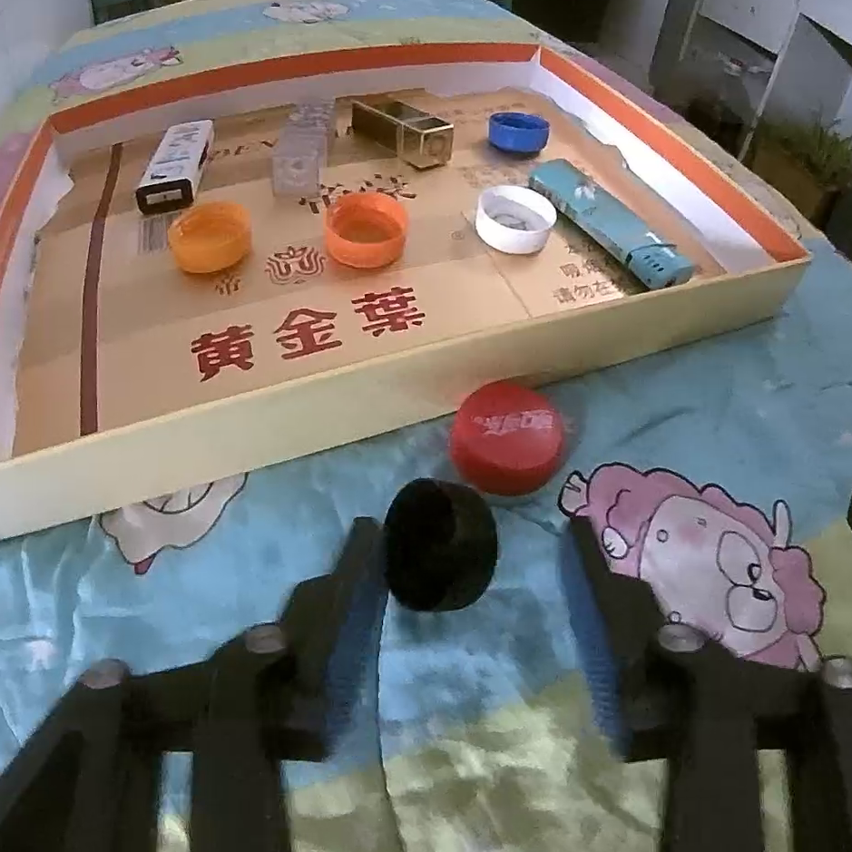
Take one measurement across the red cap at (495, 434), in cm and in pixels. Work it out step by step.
Real span ≈ 3.1 cm
Edge pixels: (456, 413), (558, 468)
Span in the image = sqrt((558 - 456)^2 + (468 - 413)^2) = 116 px
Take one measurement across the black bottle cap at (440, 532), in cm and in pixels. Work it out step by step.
Real span ≈ 3.1 cm
Edge pixels: (440, 480), (440, 612)
Span in the image = 612 - 480 = 132 px
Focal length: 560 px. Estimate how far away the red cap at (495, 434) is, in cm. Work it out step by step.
Depth = focal length * real span / span in the image = 560 * 3.1 / 116 = 15.0 cm
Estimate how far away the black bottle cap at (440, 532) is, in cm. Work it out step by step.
Depth = focal length * real span / span in the image = 560 * 3.1 / 132 = 13.2 cm
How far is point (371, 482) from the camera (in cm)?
14.3
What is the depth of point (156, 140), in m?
0.24
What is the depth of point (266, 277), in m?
0.18
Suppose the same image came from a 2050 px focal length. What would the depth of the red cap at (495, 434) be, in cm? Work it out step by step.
Depth = focal length * real span / span in the image = 2050 * 3.1 / 116 = 54.8 cm
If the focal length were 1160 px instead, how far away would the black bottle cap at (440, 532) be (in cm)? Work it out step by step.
Depth = focal length * real span / span in the image = 1160 * 3.1 / 132 = 27.2 cm
